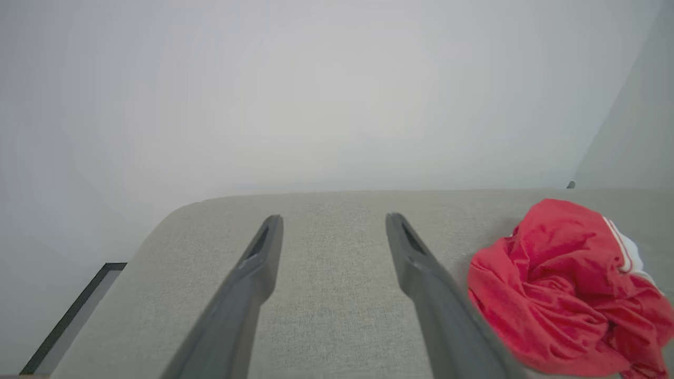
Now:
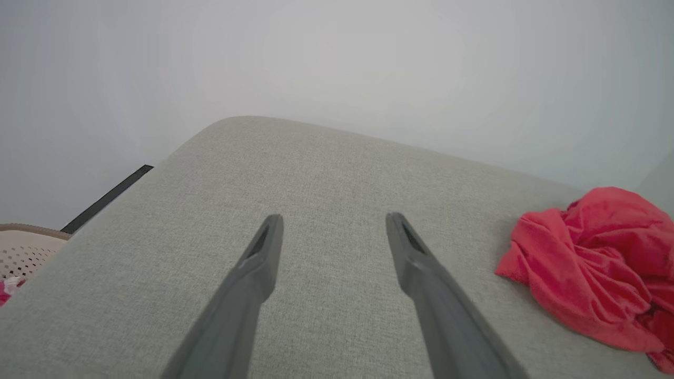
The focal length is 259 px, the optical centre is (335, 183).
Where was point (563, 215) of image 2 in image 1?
[510, 244]
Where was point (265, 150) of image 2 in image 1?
[215, 247]
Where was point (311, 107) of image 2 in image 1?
[260, 172]
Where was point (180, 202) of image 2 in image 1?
[130, 343]
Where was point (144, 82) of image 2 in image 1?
[83, 187]
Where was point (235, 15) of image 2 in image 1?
[161, 106]
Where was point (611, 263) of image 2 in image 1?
[559, 299]
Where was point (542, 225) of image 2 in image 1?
[490, 269]
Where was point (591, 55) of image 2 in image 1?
[502, 67]
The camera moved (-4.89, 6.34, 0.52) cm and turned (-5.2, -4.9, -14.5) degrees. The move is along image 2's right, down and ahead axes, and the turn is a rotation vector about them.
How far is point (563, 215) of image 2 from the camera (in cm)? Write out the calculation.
In image 1: (510, 244)
Lens distortion: too large to triangulate
Estimated depth ~ 27.9 cm
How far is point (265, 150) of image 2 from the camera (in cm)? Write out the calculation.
In image 1: (215, 247)
Lens distortion: small
With the camera's turn undone = (215, 247) rotated by (5.2, 4.9, 14.5) degrees = (233, 193)
Shift in y = 193 - 150 = 43 px
Pixels from centre = 193 - 183 = 10 px
Depth = (focal length * move down - pixels from centre * move ahead) / shift = (259 * 6.34 - 10 * 0.52) / 43 = (1642.06 - 5.2) / 43 = 1636.86 / 43 = 38.1 cm
